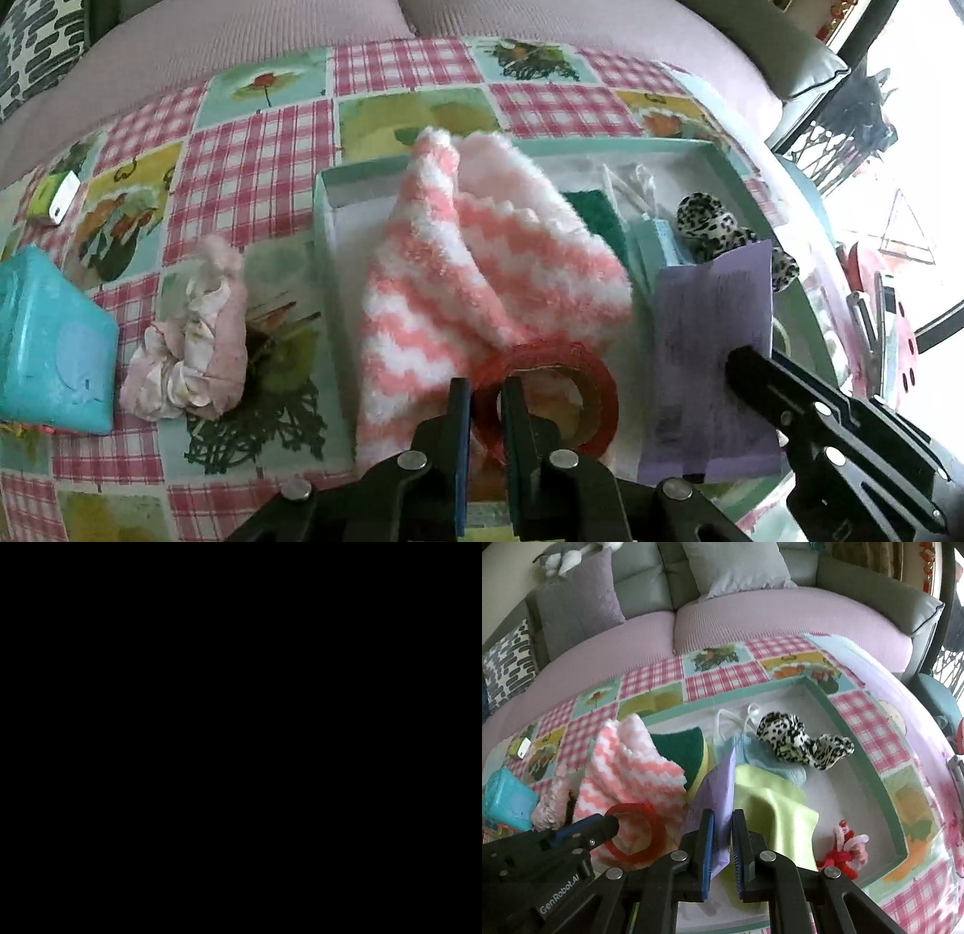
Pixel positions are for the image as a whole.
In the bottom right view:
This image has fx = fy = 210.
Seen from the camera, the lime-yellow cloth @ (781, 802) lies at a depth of 12.7 cm.
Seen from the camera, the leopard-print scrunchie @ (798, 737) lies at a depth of 16.4 cm.
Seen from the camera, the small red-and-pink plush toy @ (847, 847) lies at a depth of 12.6 cm.
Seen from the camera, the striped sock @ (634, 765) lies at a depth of 16.3 cm.
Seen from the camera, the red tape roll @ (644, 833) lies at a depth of 16.3 cm.
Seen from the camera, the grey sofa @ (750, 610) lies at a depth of 52.4 cm.
